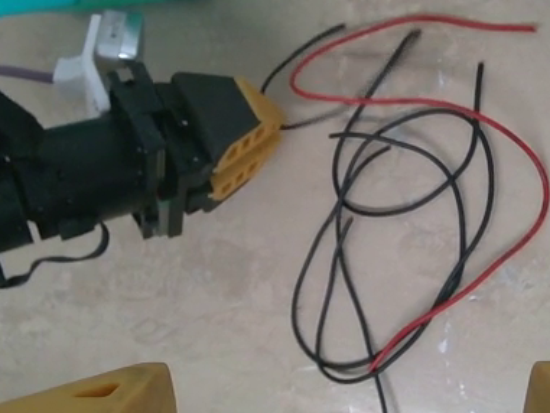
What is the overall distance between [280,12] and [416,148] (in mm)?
148

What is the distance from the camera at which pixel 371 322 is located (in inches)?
14.15

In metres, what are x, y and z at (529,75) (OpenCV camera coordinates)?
(0.144, -0.074, 0.305)

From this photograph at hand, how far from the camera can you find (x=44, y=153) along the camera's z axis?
0.29 meters

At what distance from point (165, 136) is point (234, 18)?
16.6cm

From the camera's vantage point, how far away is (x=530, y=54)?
0.30 meters

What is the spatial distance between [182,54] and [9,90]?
0.23 metres

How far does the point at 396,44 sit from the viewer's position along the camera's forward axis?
353mm

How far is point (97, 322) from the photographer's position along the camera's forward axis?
51.0 centimetres

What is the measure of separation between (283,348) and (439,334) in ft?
0.38

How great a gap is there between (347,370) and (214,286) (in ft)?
0.40

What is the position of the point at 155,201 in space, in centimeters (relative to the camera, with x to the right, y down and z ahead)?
(-6.5, -0.3, 32.2)

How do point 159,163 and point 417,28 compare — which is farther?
point 417,28

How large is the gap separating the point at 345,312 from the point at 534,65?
0.628 ft

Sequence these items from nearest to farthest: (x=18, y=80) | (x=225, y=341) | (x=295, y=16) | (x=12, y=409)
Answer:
(x=12, y=409), (x=295, y=16), (x=225, y=341), (x=18, y=80)

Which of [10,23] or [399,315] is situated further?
[10,23]

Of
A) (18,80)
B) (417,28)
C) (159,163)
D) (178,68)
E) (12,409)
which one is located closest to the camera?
(12,409)

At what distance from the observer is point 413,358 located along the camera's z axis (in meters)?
0.34

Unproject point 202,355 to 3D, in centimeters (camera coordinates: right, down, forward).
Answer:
(-5.3, 11.2, 44.0)

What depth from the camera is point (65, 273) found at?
0.54m

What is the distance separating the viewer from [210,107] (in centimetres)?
32.2

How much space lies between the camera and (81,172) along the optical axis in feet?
0.97
